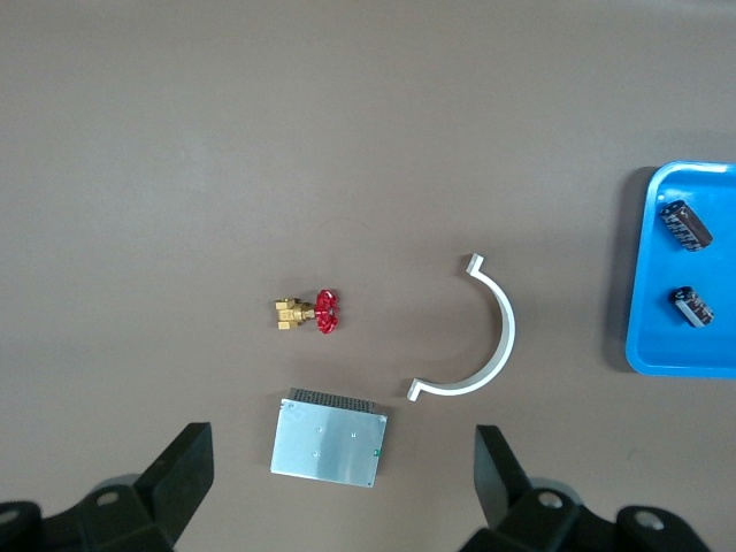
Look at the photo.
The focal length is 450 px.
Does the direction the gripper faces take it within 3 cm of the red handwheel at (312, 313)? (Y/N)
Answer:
N
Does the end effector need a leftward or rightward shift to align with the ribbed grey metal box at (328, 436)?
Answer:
Left, that's it.
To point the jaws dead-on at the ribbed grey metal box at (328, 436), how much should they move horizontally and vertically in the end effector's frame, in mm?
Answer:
The sideways and vertical offset from the gripper's axis to the ribbed grey metal box at (328, 436) is 43 mm to the left and 160 mm down.
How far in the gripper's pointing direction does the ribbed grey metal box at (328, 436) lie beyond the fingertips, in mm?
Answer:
The ribbed grey metal box at (328, 436) is 365 mm ahead.
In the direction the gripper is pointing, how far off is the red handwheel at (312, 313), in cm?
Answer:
Roughly 36.8 cm ahead of the tips.
